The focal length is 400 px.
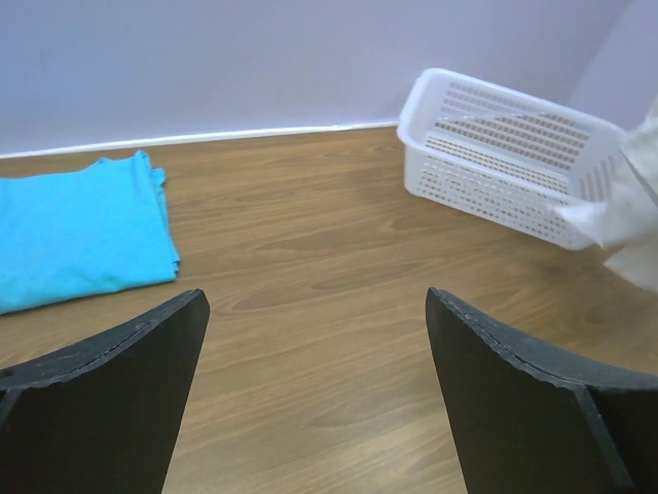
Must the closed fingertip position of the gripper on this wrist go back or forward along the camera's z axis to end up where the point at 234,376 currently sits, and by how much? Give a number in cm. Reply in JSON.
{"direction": "forward", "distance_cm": 24.2}

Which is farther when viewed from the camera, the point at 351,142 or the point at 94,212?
the point at 351,142

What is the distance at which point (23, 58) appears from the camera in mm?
480

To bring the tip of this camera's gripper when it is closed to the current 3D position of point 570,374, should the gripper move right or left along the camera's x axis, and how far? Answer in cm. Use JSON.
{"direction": "right", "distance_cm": 4.8}

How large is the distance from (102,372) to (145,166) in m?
0.51

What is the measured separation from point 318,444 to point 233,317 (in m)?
0.16

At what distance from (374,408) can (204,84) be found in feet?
1.62

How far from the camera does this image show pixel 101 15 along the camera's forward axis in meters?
0.48

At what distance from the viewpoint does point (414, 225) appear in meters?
0.57

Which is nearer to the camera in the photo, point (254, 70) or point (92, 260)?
point (92, 260)

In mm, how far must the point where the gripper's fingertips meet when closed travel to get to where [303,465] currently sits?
263

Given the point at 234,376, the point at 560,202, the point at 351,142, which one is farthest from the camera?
the point at 351,142

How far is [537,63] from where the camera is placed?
2.563 feet

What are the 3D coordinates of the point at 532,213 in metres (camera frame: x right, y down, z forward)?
(0.277, -0.054, 0.554)

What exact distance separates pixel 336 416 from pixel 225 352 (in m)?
0.13

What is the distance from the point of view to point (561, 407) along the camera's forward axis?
0.210ft

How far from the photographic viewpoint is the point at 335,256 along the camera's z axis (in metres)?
0.51

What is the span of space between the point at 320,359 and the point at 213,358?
10.8 cm

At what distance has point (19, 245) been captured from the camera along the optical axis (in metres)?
0.43

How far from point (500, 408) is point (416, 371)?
0.35 metres

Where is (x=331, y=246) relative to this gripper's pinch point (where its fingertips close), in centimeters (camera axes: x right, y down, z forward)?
(0.5, -2.4, 37.3)

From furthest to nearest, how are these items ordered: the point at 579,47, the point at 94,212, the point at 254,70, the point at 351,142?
the point at 579,47
the point at 351,142
the point at 254,70
the point at 94,212

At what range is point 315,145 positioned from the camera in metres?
0.66

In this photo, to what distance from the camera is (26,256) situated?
41.6 centimetres

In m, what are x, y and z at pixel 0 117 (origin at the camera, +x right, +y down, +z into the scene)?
(-0.433, -0.176, 0.520)

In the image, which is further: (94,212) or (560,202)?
(560,202)

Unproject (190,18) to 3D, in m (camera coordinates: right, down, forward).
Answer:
(-0.181, -0.301, 0.511)
